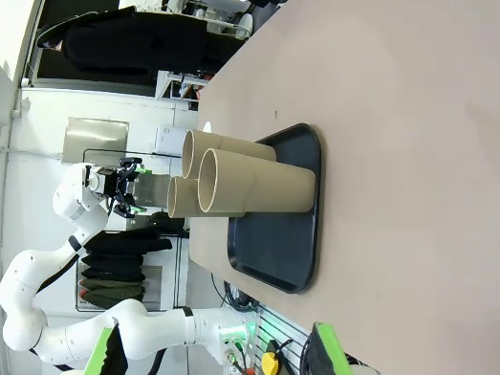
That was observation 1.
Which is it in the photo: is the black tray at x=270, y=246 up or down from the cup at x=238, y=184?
down
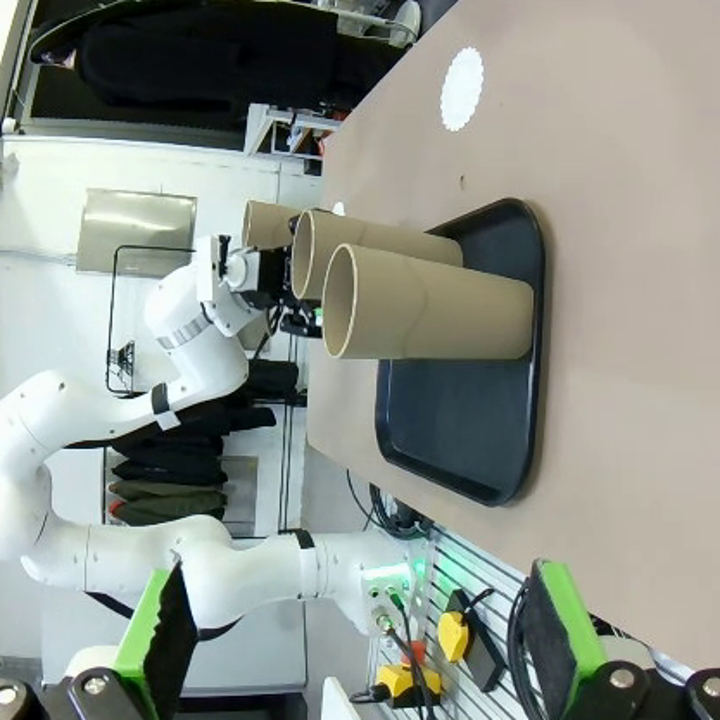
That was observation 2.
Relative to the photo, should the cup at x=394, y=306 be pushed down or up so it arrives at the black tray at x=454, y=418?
down
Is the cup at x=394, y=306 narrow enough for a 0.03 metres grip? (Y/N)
N
